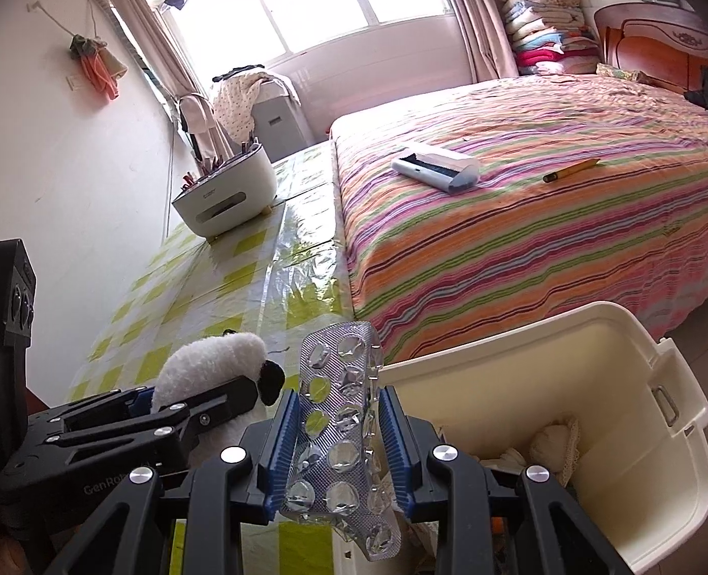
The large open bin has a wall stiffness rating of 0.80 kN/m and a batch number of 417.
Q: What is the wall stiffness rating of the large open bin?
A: 0.80 kN/m
Q: Please tell me the depth of the empty silver blister pack at [341, 439] as seen from the camera. I need it in metres.
A: 0.095
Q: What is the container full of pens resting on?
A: the table with the checked cover
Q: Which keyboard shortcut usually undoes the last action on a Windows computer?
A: Ctrl+Z
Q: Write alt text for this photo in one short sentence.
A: A gripper holds up a blister pack in a bedroom with a striped bedspread.
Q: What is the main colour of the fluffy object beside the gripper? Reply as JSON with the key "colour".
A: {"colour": "white"}
